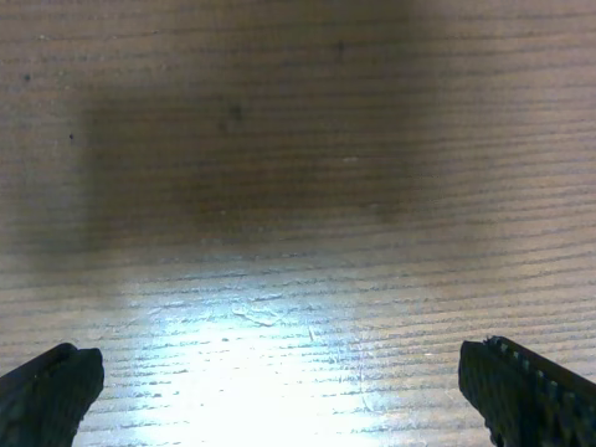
[request] Is point (181, 420) in excess of 2 in from the lens? Write 1 for yes and 0 for no.
[reply] 1
[request] Tell me the distance from the viewpoint to point (103, 340). I need it in inches.
[reply] approx. 5.1 in
[request] 10 in: is point (247, 247) farther than that from the camera? Write 1 for yes and 0 for no.
[reply] 0
[request] How much is the distance from point (70, 31) to point (160, 415)? I need it in inches.
[reply] approx. 4.9 in
[request] For this image, determine the depth of point (70, 31). I need it in inches.
[reply] approx. 4.5 in
[request] Kindly provide the distance between point (181, 420) and point (432, 162). I need it in inches.
[reply] approx. 4.8 in
